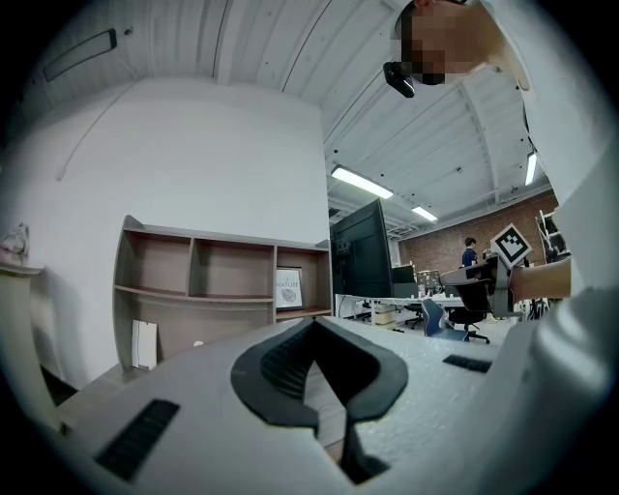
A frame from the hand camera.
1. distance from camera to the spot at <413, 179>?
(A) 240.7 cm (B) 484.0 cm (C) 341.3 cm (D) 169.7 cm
A
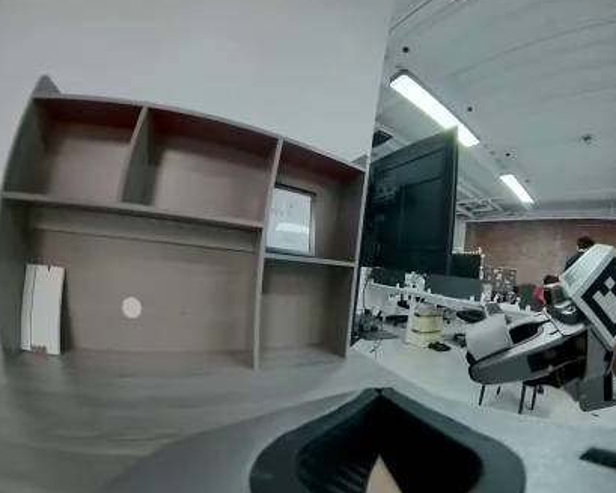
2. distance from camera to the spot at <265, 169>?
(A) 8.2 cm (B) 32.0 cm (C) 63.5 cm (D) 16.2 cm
C
